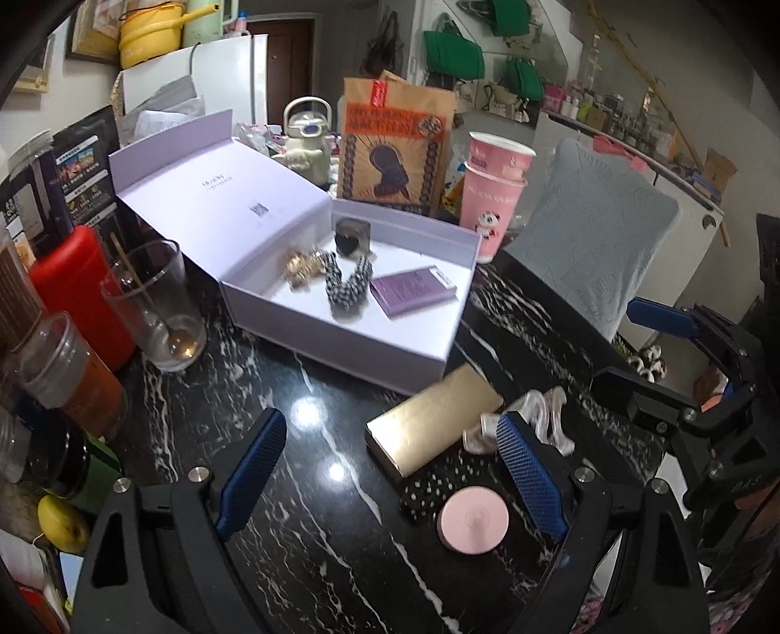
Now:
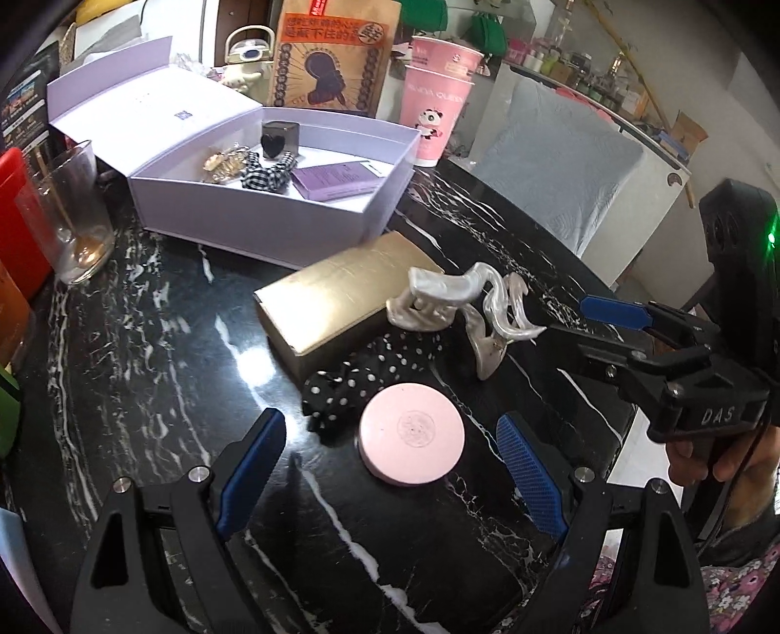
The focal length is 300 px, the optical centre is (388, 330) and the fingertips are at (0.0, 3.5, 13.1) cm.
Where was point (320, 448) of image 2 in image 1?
[409, 530]
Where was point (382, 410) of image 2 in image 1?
[455, 506]
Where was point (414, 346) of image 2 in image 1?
[478, 459]
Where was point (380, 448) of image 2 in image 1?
[451, 530]
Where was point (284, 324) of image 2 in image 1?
[392, 452]
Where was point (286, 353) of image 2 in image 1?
[392, 471]
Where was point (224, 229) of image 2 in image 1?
[318, 344]
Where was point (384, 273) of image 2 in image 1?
[460, 408]
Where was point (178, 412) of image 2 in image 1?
[297, 502]
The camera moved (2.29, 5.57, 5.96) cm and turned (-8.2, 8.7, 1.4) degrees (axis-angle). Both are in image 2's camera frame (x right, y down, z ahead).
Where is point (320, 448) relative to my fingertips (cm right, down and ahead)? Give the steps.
Match in image 1: (409, 530)
Lens distortion: too large to triangulate
Depth by eye: about 13.8 cm
Right of the camera: about -3.4 cm
Down from the camera: about 5.9 cm
From the fingertips = (right, down, depth) - fingertips = (-3.4, 5.9, 13.8) - (0.0, 3.5, 13.1) = (-3.4, 2.4, 0.7) cm
Would closing now pinch that exact spot? no
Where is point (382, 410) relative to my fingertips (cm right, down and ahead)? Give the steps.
Match in image 1: (455, 506)
Lens distortion: too large to triangulate
Depth by eye: about 13.3 cm
Right of the camera: about -0.3 cm
Down from the camera: about 3.7 cm
From the fingertips = (right, down, depth) - fingertips = (-0.3, 3.7, 13.3) - (0.0, 3.5, 13.1) = (-0.3, 0.2, 0.2) cm
Would closing now pinch that exact spot? yes
